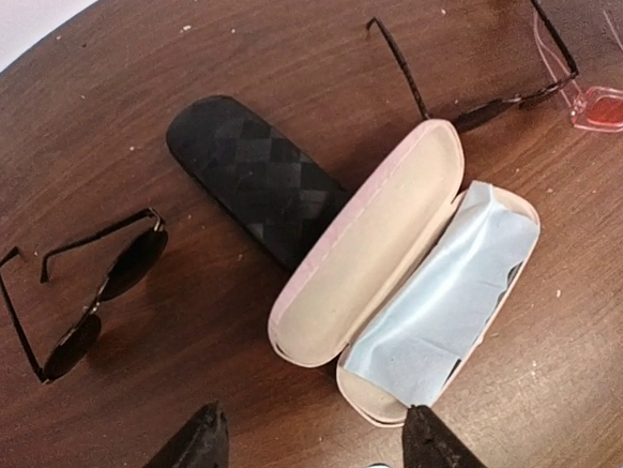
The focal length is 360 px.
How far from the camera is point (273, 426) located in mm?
205

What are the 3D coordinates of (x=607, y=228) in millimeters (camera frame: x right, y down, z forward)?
(228, -5, 214)

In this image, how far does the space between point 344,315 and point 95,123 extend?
0.282 metres

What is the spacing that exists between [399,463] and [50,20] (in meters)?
0.646

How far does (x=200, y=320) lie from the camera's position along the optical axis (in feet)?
0.749

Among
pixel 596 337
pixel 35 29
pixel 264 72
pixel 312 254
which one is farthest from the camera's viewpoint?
pixel 35 29

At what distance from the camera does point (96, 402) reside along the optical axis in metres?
0.218

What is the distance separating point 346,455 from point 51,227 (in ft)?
0.977

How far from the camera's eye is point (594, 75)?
252 mm

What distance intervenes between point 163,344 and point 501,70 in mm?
345

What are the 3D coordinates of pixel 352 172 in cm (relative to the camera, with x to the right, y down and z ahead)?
(2.8, -4.2, 24.6)

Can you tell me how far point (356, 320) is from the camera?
20.1 cm

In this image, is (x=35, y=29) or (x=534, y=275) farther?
(x=35, y=29)

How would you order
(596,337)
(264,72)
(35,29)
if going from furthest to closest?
(35,29) → (264,72) → (596,337)

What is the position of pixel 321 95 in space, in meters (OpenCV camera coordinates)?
(0.008, -0.107, 0.266)

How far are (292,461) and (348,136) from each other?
8.84 inches

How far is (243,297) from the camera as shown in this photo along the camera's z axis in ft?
0.753

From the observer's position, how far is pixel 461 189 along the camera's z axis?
235 millimetres

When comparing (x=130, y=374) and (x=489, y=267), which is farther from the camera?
(x=130, y=374)

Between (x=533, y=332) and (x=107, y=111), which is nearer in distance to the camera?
(x=533, y=332)

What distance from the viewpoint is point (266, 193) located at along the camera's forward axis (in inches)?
8.12

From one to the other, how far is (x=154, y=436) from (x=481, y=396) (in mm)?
221

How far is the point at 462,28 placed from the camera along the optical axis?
0.906 ft
